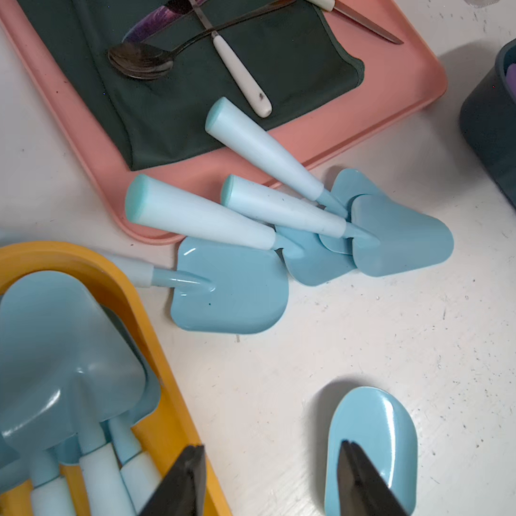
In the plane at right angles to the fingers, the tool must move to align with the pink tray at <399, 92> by 139 mm to the right and 98 mm up.
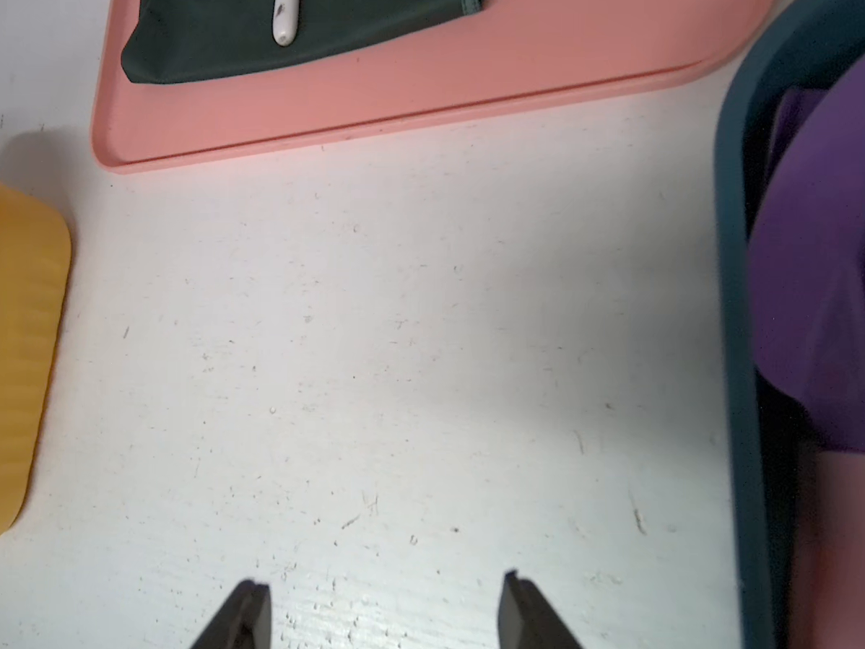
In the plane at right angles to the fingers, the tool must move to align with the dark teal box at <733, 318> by 87 mm to the right and 36 mm up.
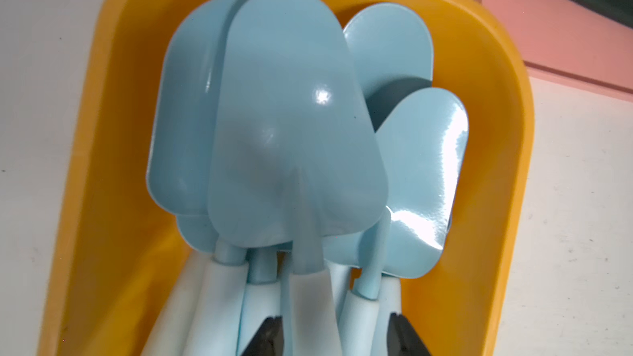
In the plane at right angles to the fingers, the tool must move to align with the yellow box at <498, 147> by 74 mm to the right and 42 mm up.
